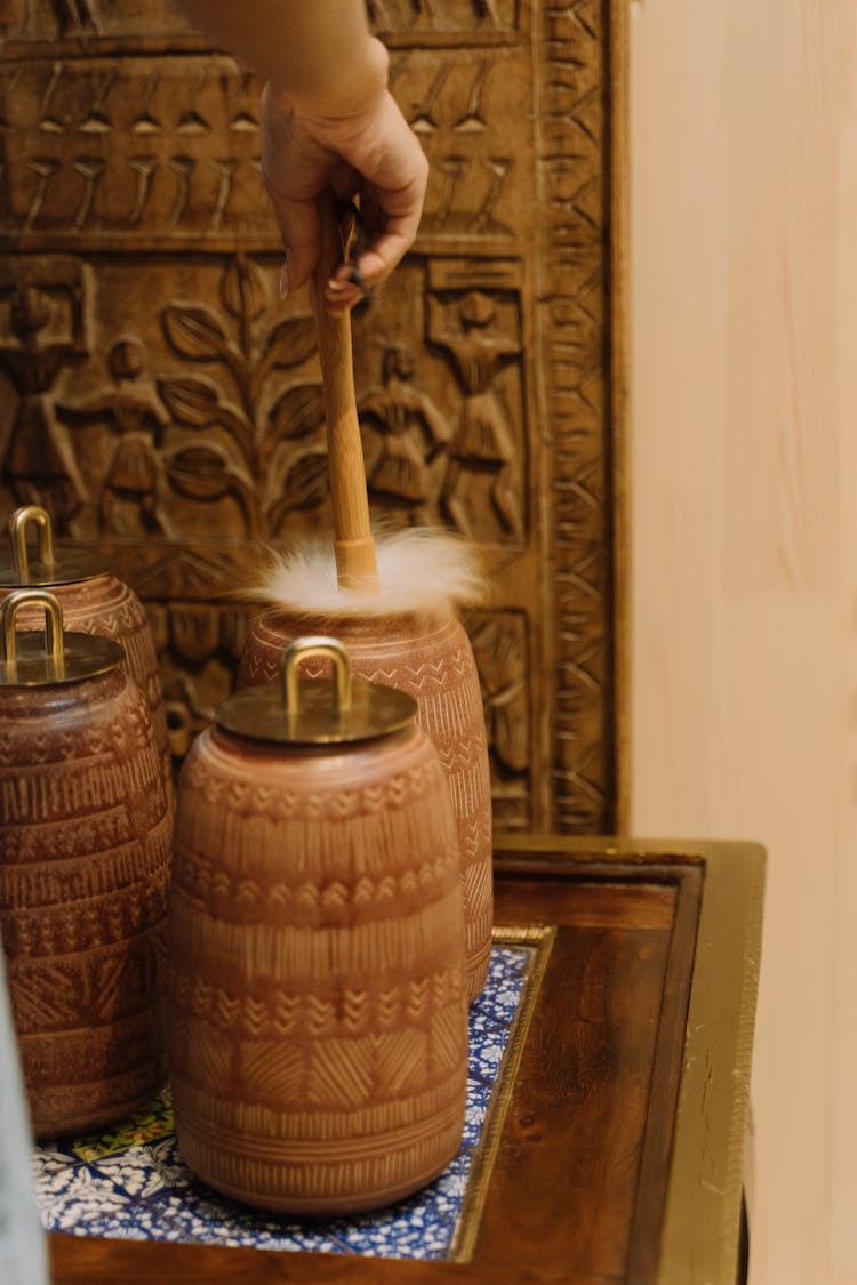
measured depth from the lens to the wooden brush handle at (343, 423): 4.9 ft
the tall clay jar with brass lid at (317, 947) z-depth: 4.1 ft
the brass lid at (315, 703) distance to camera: 4.3 ft
